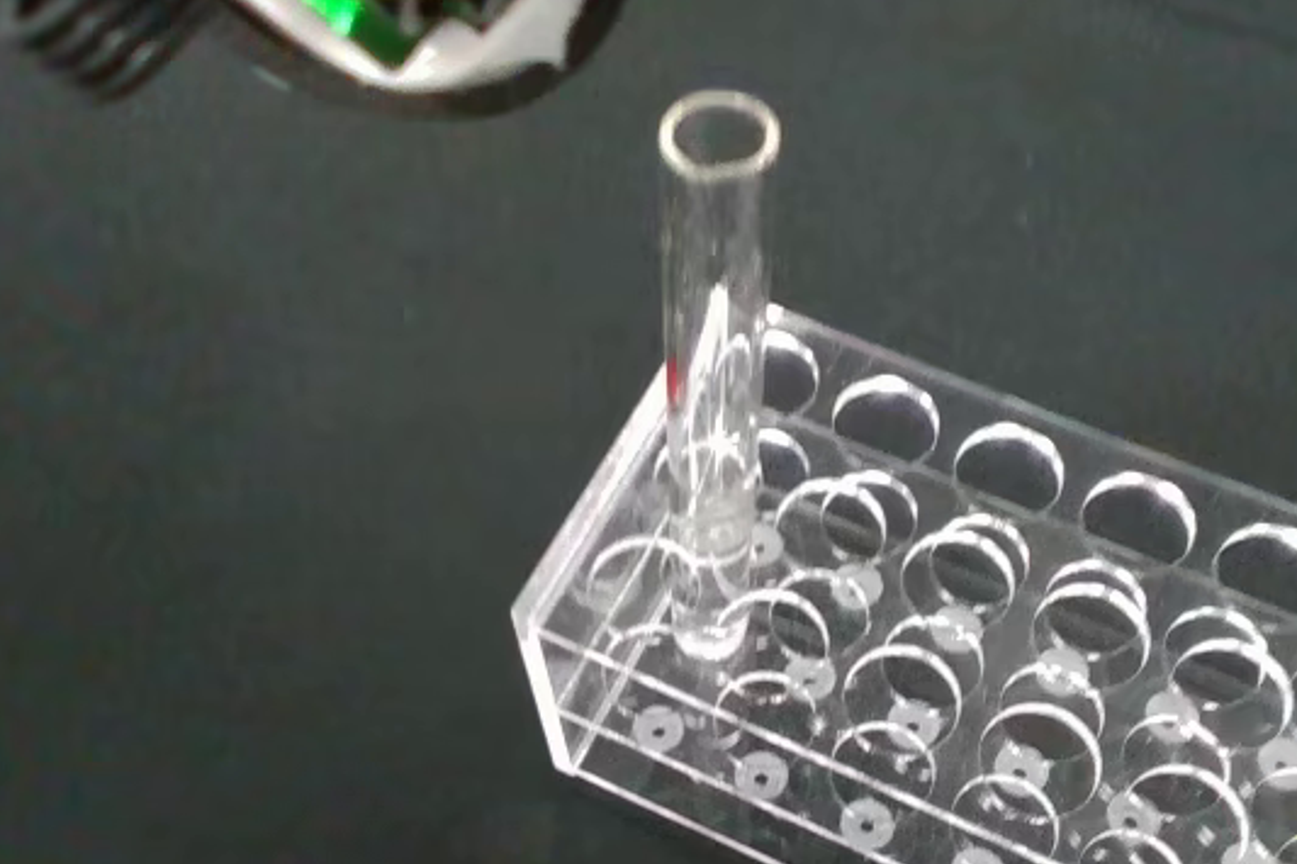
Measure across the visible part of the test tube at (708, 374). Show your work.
Actual size ≈ 1.5 cm
Edge pixels: (665, 374), (760, 374)
Size in the image = 760 - 665 = 95 px
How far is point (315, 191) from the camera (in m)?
0.385
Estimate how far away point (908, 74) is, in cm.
40.6
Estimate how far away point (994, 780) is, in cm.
30.2
